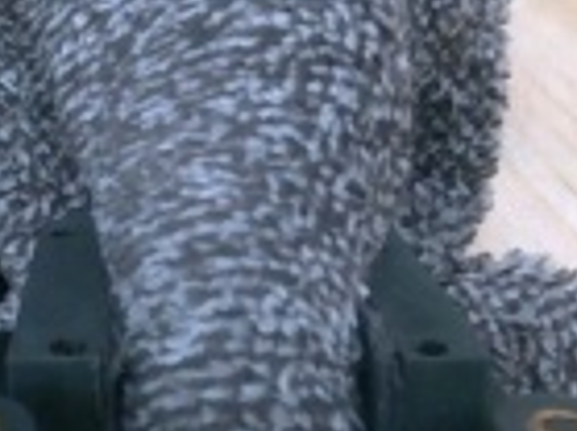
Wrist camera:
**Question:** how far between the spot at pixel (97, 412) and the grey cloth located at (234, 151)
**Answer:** Approximately 2.5 centimetres

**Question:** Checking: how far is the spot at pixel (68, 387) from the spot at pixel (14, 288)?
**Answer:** Approximately 3.8 centimetres

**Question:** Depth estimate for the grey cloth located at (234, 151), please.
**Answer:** Approximately 7.6 centimetres

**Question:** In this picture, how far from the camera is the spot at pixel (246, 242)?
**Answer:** Approximately 7.2 centimetres

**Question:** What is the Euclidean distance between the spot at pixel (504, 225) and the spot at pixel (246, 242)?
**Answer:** Approximately 8.1 centimetres

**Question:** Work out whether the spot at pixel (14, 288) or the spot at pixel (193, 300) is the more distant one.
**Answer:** The spot at pixel (14, 288)

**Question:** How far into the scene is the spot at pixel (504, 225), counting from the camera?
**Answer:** Approximately 14.4 centimetres

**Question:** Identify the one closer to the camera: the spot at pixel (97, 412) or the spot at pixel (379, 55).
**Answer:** The spot at pixel (97, 412)

